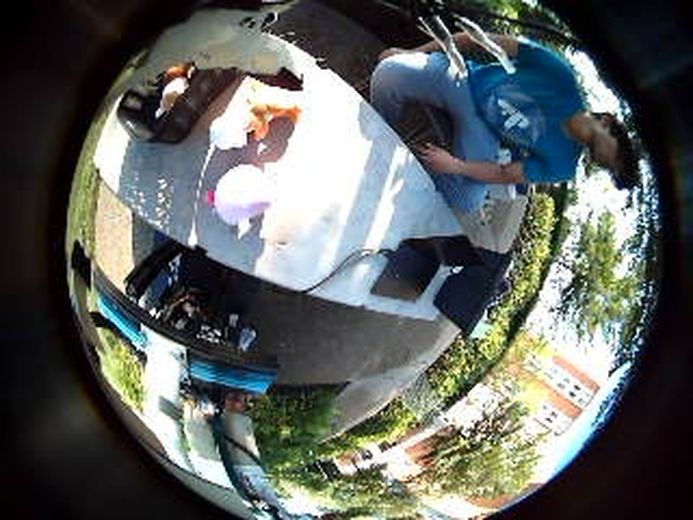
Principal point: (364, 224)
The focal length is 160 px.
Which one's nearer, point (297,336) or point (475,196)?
Point (475,196)
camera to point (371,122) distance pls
About 16.2 inches
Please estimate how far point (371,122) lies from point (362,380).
About 110.7 inches
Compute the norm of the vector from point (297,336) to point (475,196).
About 59.2 inches
